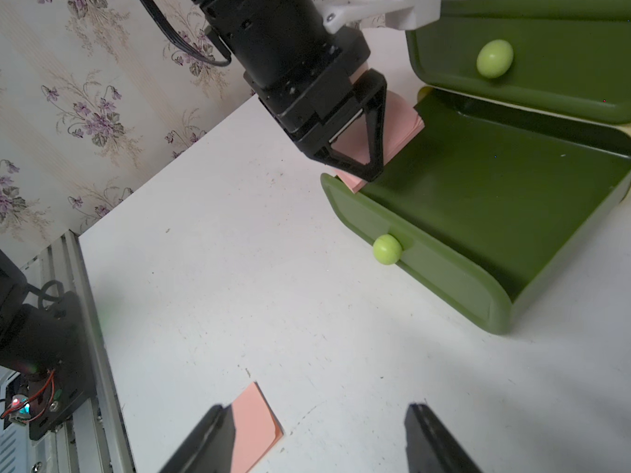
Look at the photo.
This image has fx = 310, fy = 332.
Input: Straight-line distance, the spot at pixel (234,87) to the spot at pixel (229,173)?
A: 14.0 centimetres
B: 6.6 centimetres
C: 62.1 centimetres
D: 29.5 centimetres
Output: D: 29.5 centimetres
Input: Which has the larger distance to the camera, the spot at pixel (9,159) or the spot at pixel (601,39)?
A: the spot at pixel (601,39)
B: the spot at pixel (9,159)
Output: B: the spot at pixel (9,159)
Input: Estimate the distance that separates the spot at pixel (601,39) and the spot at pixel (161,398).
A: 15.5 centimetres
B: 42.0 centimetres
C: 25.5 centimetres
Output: B: 42.0 centimetres
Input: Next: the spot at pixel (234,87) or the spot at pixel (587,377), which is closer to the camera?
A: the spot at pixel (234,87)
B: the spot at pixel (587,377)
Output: B: the spot at pixel (587,377)
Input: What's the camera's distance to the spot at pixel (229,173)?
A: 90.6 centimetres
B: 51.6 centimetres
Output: B: 51.6 centimetres
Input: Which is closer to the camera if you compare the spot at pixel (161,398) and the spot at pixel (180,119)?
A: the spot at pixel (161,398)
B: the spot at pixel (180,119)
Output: A: the spot at pixel (161,398)
